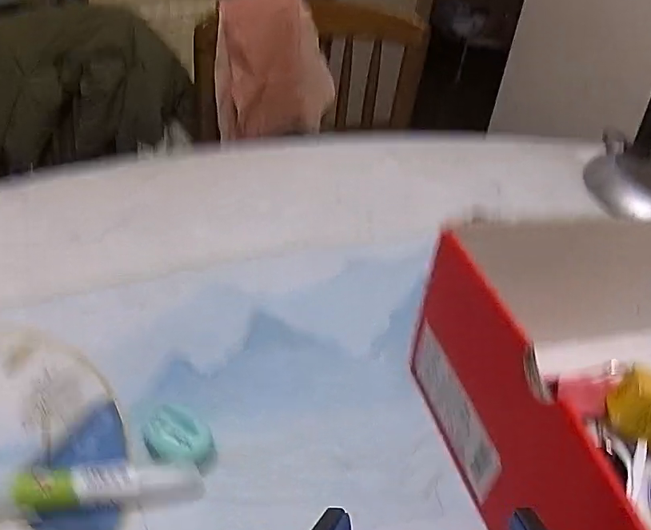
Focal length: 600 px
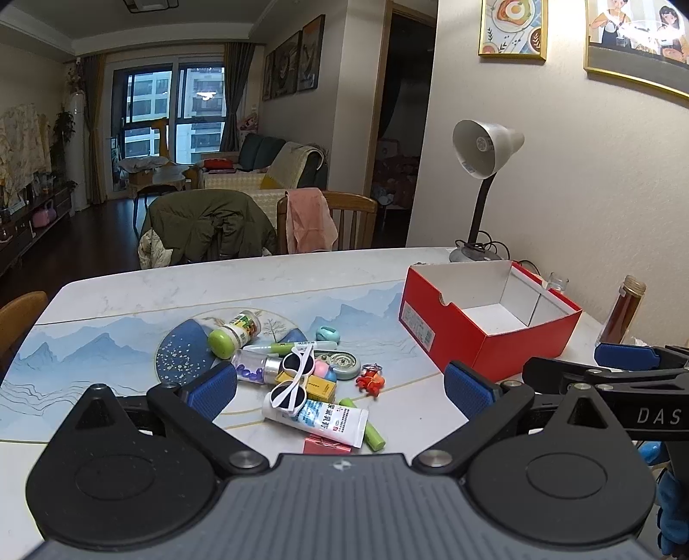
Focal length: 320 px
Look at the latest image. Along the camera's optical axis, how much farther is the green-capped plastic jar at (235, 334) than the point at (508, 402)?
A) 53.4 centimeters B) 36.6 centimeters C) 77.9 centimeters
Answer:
B
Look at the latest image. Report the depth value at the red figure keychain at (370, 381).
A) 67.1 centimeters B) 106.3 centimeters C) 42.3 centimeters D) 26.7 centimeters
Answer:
C
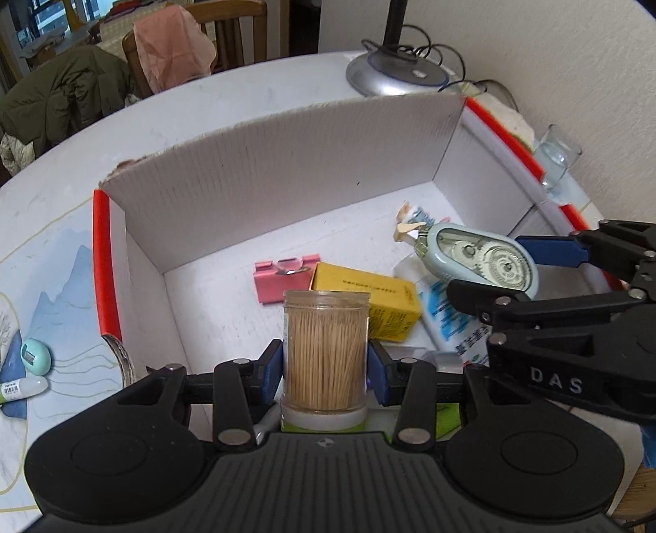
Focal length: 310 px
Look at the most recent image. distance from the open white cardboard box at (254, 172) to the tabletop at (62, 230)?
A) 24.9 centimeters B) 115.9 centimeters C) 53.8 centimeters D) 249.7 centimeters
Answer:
A
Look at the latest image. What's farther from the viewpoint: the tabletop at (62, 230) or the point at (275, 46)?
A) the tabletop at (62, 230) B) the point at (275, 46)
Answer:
B
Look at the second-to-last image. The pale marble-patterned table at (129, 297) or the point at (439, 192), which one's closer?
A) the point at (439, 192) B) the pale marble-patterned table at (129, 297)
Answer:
B
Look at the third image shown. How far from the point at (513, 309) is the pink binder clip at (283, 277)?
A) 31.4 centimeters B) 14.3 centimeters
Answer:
B
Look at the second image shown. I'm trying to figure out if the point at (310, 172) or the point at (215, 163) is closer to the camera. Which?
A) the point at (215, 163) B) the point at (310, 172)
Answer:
B
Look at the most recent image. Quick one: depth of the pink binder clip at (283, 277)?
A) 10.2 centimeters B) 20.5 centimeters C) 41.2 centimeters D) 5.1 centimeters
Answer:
B
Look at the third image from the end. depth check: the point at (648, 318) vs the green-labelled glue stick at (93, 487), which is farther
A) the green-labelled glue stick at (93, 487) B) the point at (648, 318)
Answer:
B
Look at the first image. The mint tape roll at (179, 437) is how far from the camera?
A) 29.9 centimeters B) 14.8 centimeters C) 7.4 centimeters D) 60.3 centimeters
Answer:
A
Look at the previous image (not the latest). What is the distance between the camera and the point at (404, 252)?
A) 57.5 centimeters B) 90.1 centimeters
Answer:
B
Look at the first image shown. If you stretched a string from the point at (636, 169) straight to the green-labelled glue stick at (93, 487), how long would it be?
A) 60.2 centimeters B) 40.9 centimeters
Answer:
A
